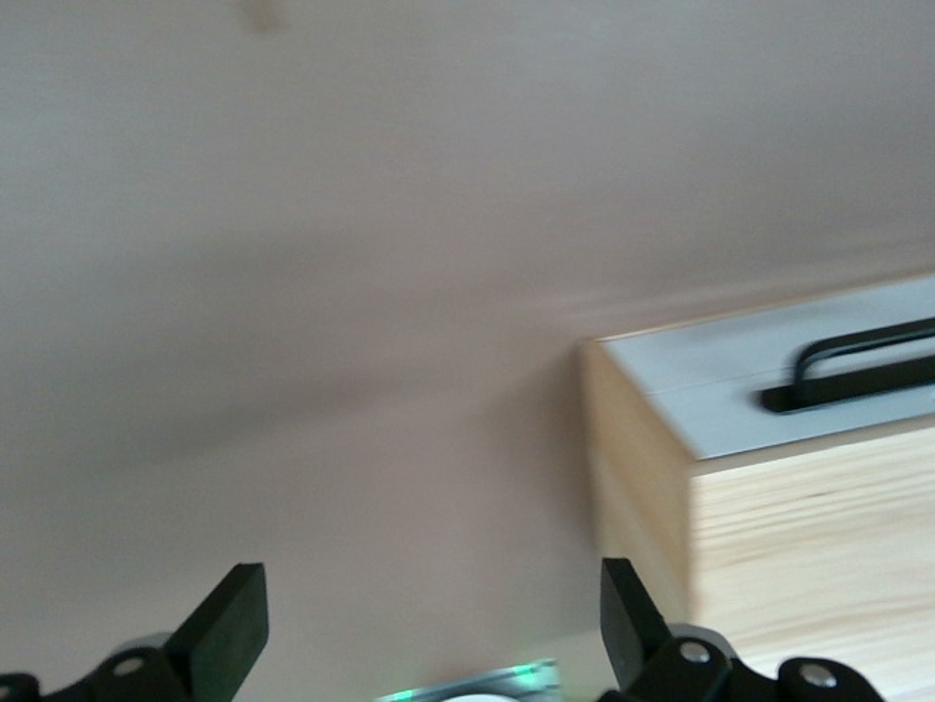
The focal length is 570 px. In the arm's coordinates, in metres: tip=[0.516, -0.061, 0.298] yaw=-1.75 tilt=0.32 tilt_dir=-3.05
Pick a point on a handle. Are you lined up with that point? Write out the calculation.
Handle: at (804, 394)
Spot straight below the gripper: (422, 288)
Offset right in the picture: about 0.220 m
Offset up in the picture: about -0.031 m
Picture right, in the arm's axes = (cos(yaw), sin(yaw)) = (cos(-1.75), sin(-1.75)) = (-0.178, -0.984)
Picture up, in the arm's axes = (-sin(yaw), cos(yaw)) = (0.984, -0.178)
Move = offset right * picture right + offset up * picture up = 0.220 * (-0.178, -0.984) + (-0.031) * (0.984, -0.178) = (-0.070, -0.211) m
New position = tip + move = (0.516, -0.061) + (-0.070, -0.211) = (0.446, -0.272) m
Length of the move = sqrt((-0.070)^2 + (-0.211)^2) = 0.222 m
Lined up (within 0.02 m)? 0.222 >= 0.02, so no
